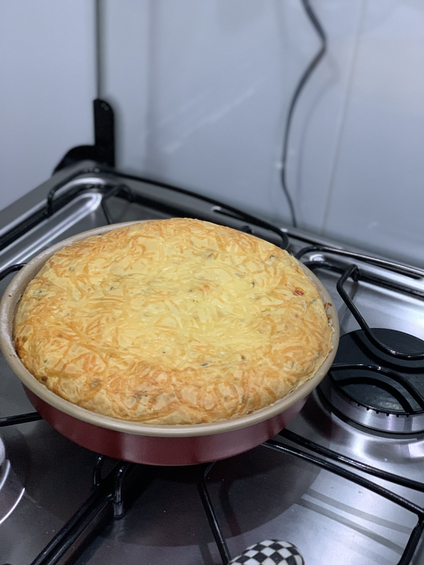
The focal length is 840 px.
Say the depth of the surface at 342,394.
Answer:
68.8 centimeters.
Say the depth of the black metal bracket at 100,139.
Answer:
95.2 centimeters.
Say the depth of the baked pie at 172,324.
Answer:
62.6 centimeters.
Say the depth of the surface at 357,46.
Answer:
78.1 centimeters.
